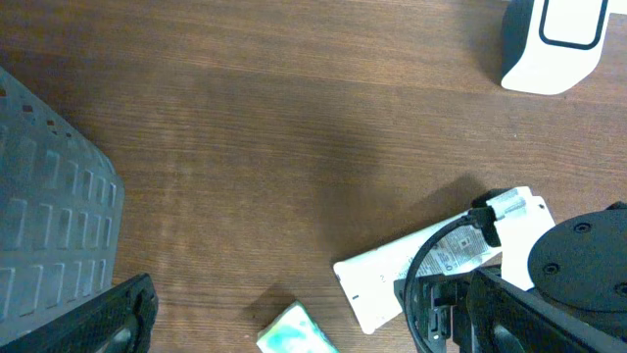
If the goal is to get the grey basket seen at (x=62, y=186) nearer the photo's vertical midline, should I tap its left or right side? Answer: left
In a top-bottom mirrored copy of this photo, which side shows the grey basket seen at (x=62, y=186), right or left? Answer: left
